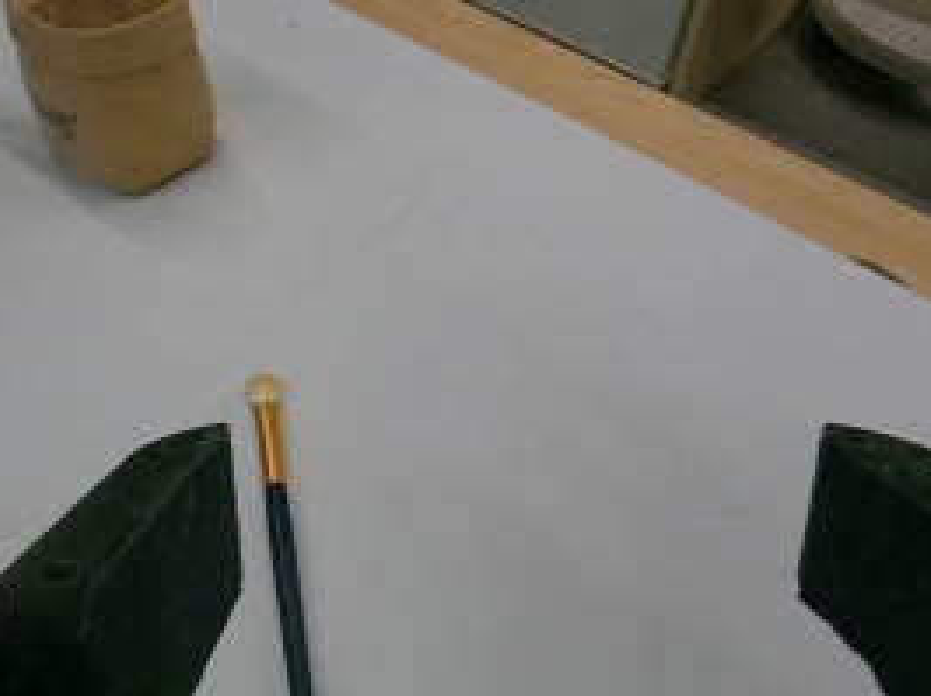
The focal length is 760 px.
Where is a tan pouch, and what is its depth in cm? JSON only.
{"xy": [106, 50], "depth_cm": 29.3}
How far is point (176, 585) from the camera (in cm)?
8.0
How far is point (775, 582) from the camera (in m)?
0.25
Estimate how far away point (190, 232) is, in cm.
33.6
